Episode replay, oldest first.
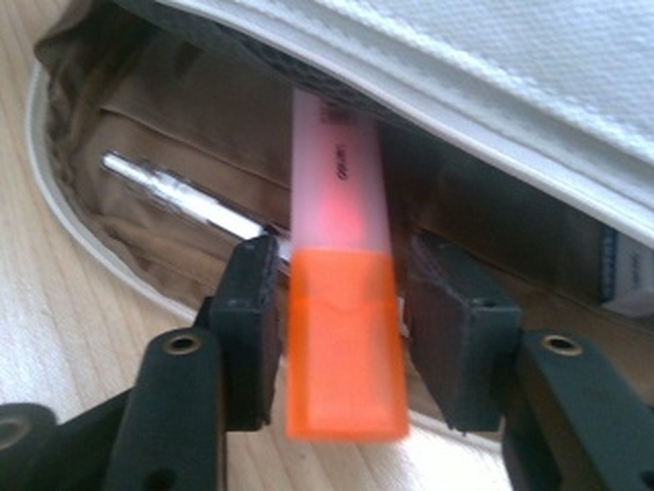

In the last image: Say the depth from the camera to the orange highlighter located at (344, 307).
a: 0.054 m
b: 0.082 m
b
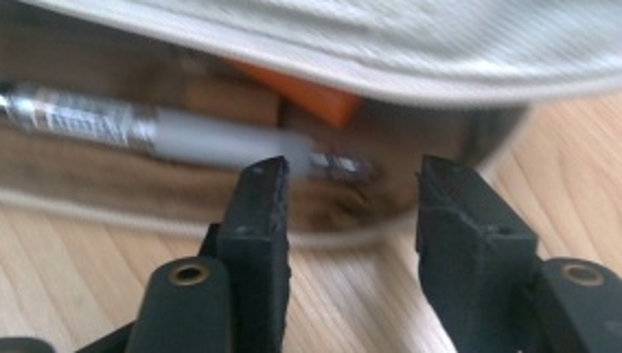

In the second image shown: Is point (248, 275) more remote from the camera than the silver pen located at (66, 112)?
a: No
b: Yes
a
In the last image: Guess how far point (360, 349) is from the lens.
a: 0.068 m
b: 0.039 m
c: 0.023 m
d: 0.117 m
d
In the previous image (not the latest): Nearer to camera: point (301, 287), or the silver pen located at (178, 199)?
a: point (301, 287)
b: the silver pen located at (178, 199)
a
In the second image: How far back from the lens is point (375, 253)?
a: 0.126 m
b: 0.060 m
a
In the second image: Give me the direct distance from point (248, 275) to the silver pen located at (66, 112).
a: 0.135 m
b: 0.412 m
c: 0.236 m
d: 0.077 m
d
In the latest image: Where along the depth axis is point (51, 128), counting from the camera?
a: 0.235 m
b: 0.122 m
b
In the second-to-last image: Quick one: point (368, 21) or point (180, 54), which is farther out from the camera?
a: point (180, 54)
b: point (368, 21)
a
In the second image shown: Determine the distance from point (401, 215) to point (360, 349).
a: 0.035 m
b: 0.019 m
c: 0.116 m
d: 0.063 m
a
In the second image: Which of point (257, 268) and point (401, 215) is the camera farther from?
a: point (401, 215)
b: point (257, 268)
a
